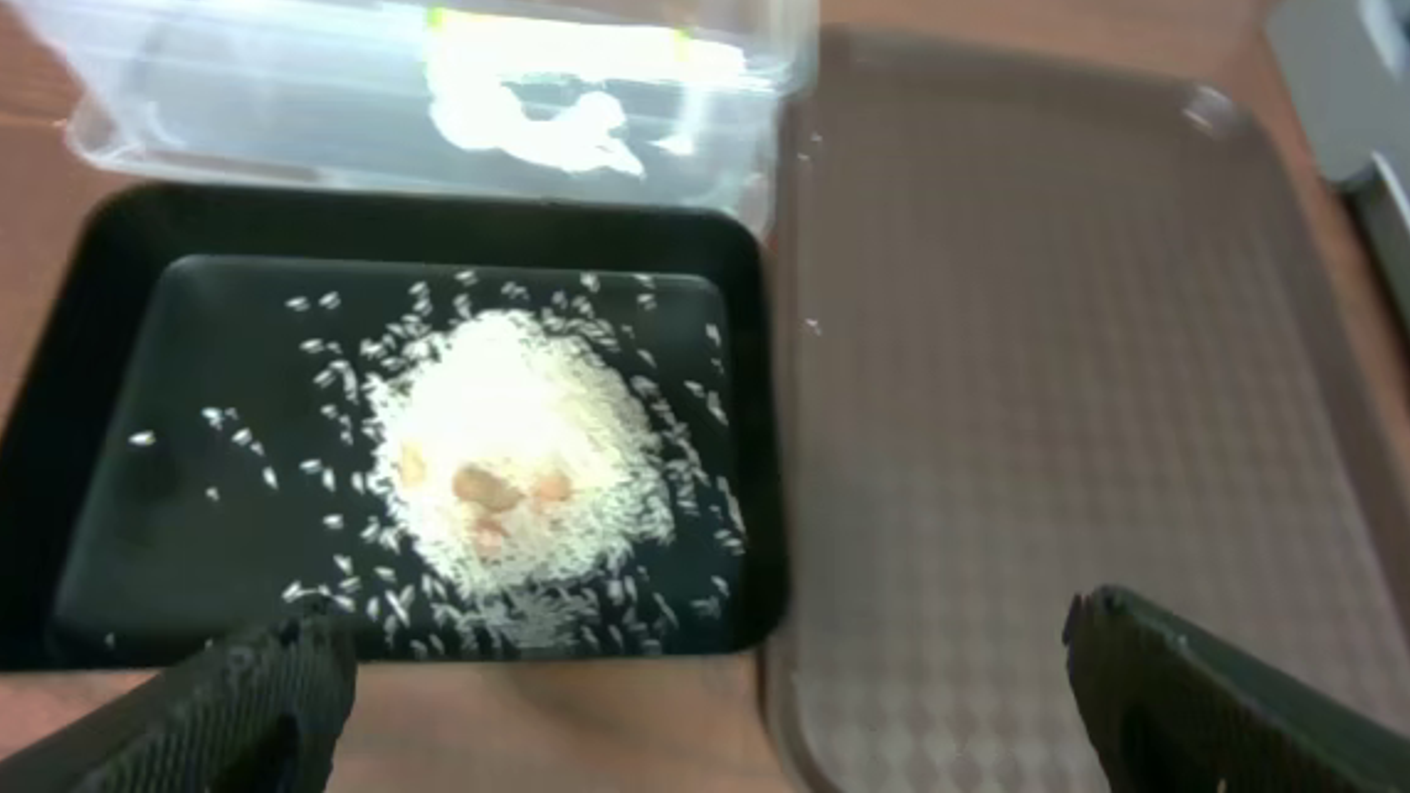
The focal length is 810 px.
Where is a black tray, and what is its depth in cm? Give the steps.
Location: (109, 569)
Edge pixels: (6, 429), (771, 412)
Apparent span = sqrt((771 - 6)^2 + (429 - 412)^2) = 765 px
True span ≈ 27.0 cm
Distance = focal length * true span / apparent span = 810 * 27.0 / 765 = 28.6 cm
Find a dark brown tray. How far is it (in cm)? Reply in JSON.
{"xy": [1080, 413], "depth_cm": 37.7}
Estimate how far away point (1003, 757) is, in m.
0.301
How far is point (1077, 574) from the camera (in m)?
0.340
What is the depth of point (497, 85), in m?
0.324
